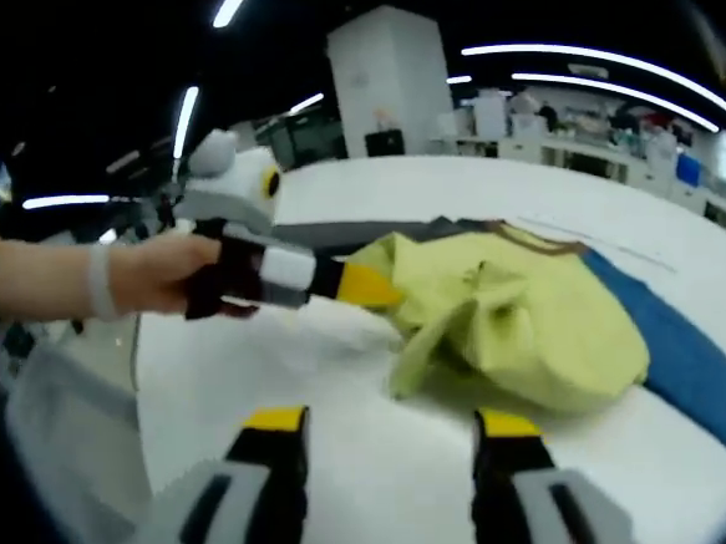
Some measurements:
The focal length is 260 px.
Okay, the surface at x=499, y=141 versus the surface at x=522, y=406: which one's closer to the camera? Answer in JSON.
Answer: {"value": "surface at x=522, y=406"}
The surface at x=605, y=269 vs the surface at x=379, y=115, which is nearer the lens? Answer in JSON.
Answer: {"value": "surface at x=605, y=269"}
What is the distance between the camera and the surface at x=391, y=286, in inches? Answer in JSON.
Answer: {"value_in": 7.7}
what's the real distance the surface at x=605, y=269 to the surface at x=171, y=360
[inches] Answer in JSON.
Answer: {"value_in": 20.5}
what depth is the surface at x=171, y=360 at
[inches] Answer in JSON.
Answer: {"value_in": 9.2}
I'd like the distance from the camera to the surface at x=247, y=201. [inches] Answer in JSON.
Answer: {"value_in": 6.8}
